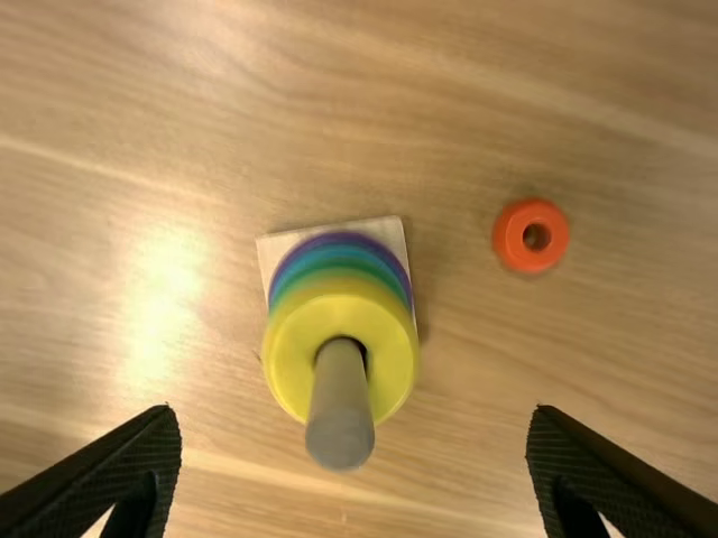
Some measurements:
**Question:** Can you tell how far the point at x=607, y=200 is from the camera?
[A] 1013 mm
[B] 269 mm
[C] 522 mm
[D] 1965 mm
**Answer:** B

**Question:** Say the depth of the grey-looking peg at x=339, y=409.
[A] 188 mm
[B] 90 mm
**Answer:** B

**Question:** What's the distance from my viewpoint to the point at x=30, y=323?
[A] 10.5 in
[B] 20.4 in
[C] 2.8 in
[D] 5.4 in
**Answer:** A

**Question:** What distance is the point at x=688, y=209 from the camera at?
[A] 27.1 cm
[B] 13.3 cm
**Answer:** A

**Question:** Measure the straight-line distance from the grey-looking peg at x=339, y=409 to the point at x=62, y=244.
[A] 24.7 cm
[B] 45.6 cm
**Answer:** A

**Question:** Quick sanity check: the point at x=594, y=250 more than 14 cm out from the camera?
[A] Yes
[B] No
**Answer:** A

